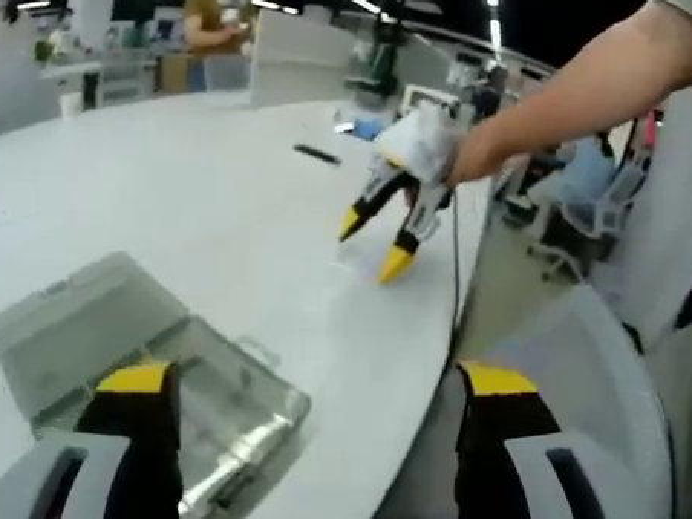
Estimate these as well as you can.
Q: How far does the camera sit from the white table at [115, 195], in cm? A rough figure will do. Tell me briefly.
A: Roughly 40 centimeters.
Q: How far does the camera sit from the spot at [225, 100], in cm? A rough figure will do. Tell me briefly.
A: Roughly 109 centimeters.
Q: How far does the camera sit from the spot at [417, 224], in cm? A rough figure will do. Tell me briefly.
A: Roughly 36 centimeters.
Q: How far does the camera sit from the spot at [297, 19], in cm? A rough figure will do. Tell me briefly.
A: Roughly 100 centimeters.
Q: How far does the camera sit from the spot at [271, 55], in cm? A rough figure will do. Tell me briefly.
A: Roughly 99 centimeters.
